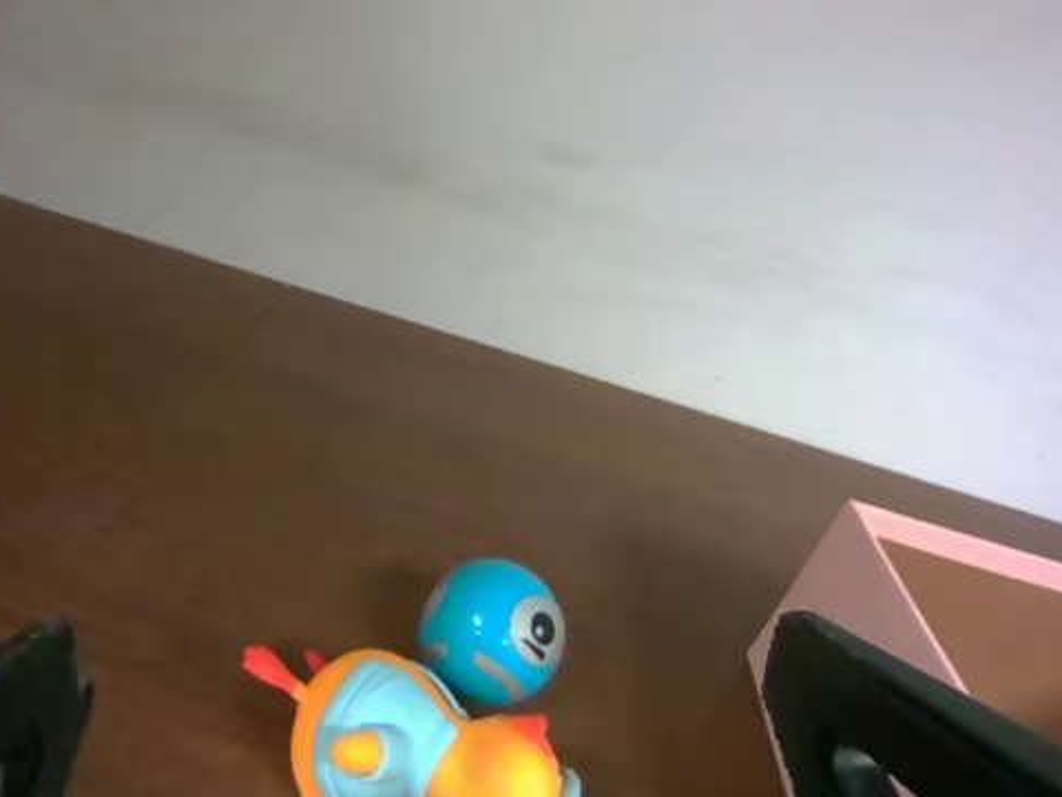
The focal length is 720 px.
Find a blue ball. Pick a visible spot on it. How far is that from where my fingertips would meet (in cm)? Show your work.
Where the fingertips would meet: at (427, 655), depth ≈ 9.5 cm
Blue ball: at (492, 618), depth ≈ 27.2 cm
Ahead = object depth - fingertip depth = 27.2 - 9.5 = 17.7 cm
Right of the fingertips ≈ 2.3 cm
Down from the fingertips ≈ 4.9 cm
Straight-line distance = √(ahead² + right² + down²) = √(17.7² + 2.3² + 4.9²) = 18.5 cm
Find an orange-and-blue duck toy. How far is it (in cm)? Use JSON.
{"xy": [390, 740], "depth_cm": 22.1}
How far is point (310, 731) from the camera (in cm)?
22.7
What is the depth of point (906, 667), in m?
0.07
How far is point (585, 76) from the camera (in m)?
0.53
